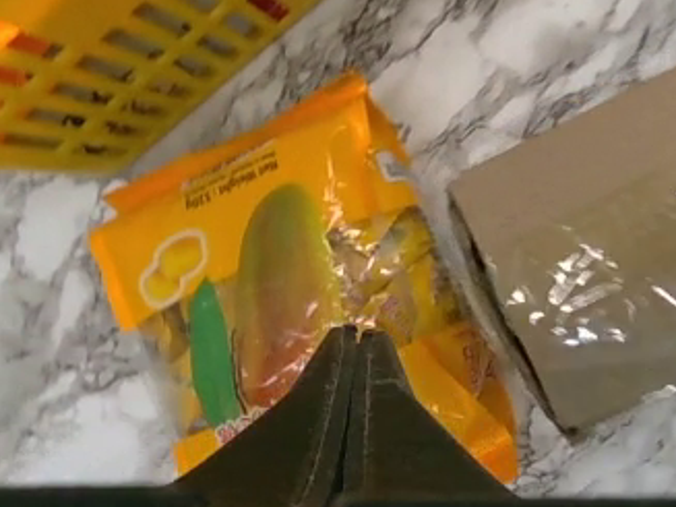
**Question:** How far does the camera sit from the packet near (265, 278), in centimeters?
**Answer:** The depth is 30.9 centimeters.

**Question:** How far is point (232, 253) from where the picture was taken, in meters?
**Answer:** Looks like 0.315 meters.

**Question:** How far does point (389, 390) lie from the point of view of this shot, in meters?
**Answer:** Looks like 0.111 meters.

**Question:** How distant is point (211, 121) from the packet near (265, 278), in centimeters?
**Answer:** 12.8 centimeters

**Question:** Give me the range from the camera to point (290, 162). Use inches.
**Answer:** Depth: 12.4 inches.

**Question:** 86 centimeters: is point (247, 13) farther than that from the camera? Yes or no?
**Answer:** No.

